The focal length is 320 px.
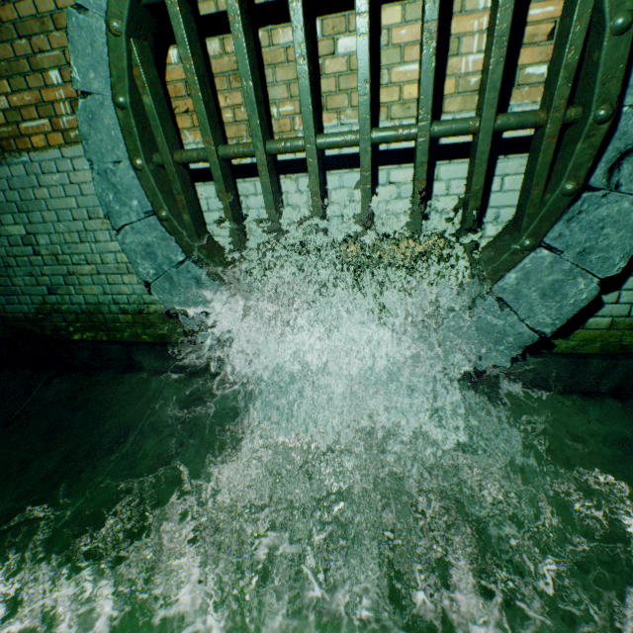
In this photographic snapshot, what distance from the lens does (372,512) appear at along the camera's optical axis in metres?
1.78

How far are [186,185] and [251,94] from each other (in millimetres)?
729

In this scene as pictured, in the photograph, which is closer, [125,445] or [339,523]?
[339,523]

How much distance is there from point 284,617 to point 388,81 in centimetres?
291

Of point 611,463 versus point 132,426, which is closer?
point 611,463

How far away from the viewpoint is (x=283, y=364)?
2.39 m

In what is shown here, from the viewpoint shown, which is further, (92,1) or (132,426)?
(132,426)

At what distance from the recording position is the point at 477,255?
197 centimetres

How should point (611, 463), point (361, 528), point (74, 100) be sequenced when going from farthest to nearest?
point (74, 100) > point (611, 463) > point (361, 528)

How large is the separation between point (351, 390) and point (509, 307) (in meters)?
1.19

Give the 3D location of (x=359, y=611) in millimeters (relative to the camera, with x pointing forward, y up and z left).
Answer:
(1385, -1292, -188)

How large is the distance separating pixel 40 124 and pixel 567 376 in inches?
169

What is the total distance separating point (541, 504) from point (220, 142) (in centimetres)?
277

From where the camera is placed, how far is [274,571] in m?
1.55

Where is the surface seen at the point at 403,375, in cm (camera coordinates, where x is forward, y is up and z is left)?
(223, -41, -61)

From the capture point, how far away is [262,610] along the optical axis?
1504 millimetres

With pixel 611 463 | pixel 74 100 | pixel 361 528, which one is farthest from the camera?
pixel 74 100

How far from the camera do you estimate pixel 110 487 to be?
6.82ft

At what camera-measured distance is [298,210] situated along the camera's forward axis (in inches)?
89.7

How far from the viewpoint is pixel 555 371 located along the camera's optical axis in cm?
220

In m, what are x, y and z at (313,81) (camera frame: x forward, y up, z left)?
(1.68, 1.25, 0.02)

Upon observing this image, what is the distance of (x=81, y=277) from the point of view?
9.37ft

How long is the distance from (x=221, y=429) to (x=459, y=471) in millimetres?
1648
